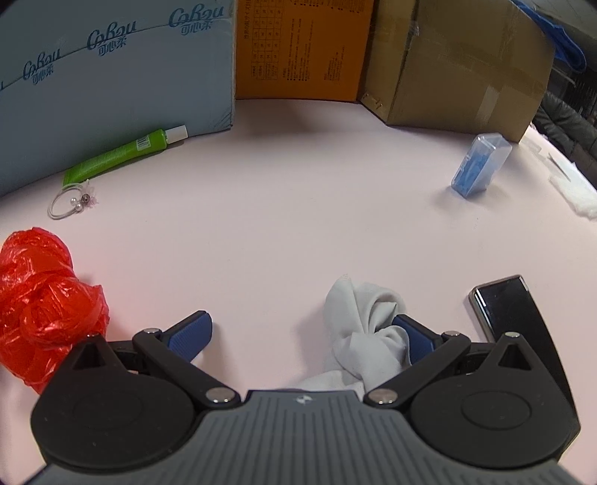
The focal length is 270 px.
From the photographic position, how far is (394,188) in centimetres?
24.8

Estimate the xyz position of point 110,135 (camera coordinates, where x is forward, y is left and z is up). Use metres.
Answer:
(0.229, 0.206, 0.120)

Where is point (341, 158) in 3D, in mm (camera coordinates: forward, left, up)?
(272, -41, 90)

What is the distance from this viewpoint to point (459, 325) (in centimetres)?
15.9

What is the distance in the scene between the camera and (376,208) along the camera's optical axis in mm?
226

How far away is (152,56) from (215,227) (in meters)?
0.186

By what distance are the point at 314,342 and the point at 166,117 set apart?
261mm

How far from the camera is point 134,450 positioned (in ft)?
0.113

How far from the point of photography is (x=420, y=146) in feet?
1.057

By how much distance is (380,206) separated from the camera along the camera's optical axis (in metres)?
0.227

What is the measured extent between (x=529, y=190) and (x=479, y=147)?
0.655 feet

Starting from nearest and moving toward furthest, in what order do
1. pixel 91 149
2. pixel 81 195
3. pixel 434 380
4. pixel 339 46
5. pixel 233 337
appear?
pixel 434 380 → pixel 233 337 → pixel 81 195 → pixel 91 149 → pixel 339 46

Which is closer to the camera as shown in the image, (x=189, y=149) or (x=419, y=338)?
(x=419, y=338)

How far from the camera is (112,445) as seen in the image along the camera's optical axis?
0.108 feet

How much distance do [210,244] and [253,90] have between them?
11.28 inches

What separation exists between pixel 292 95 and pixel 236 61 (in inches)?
3.91

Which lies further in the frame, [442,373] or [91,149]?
[91,149]

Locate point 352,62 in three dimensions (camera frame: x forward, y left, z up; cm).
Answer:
(34.0, -7.5, 27.4)

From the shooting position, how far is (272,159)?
0.258 metres

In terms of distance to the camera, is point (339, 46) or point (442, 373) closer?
point (442, 373)

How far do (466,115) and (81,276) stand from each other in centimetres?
53.0

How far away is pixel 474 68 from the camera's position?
288mm

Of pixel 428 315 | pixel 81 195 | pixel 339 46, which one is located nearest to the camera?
pixel 428 315
